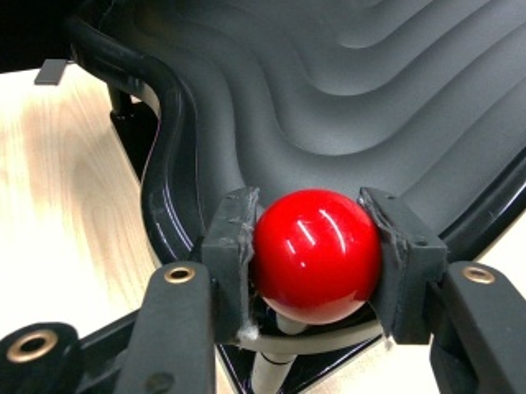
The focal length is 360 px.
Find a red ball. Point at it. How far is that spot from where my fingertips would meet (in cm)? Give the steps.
Where the fingertips would meet: at (303, 217), depth ≈ 11.2 cm
Red ball: at (316, 263), depth ≈ 7.5 cm
Forward = object depth − fingertip depth = 7.5 − 11.2 = -3.7 cm
Right of the fingertips ≈ 0.0 cm
Down from the fingertips ≈ 0.8 cm
Straight-line distance = √(forward² + right² + down²) = √((-3.7)² + 0.0² + 0.8²) = 3.8 cm
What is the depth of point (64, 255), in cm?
22.9
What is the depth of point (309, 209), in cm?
8.0
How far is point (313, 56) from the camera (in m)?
0.193
